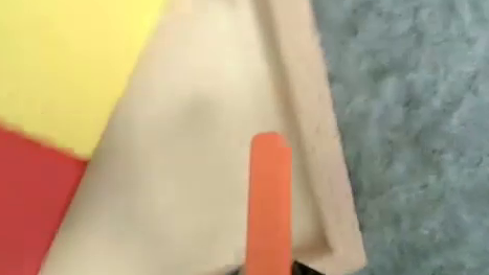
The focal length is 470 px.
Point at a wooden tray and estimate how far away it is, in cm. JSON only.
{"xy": [230, 68], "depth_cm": 12.5}
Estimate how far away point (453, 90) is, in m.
0.146
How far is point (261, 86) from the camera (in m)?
0.128
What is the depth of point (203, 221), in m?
0.145
